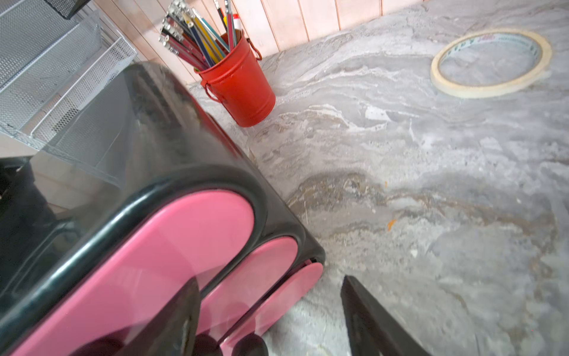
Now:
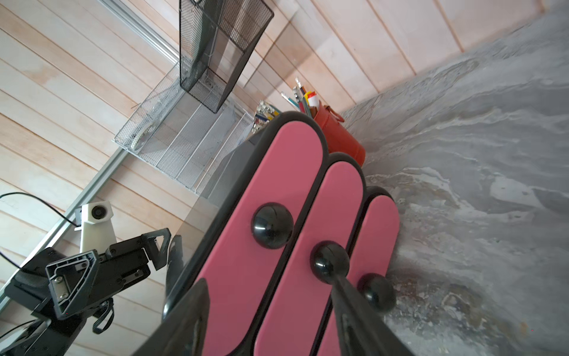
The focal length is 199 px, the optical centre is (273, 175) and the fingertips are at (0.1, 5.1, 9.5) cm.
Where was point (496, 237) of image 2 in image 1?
[370, 140]
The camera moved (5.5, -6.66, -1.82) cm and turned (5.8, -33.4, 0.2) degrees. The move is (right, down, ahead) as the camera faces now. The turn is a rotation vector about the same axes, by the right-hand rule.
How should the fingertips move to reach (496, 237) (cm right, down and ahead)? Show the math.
In image 1: (370, 140)
Lens distortion: small
Without the rotation = (370, 140) rotated by (-5.8, 33.4, -0.2) degrees = (603, 142)
Disparity in x = 603 − 496 = 107 px
Pixels from centre = 603 − 273 = 330 px
Depth = (focal length × move right − pixels from centre × move ahead) / disparity = (199 × 5.5 − 330 × (-1.82)) / 107 = (1094.5 − (-600.6)) / 107 = 1695.1 / 107 = 15.8 cm
Right of the camera ≈ 17.8 cm
Down from the camera ≈ 4.6 cm
From the fingertips = (right, down, depth) − fingertips = (17.8, 4.6, 15.8) − (0.1, 5.1, 9.5) = (17.7, -0.5, 6.3) cm
If I closed now, would that point be between the fingertips? no
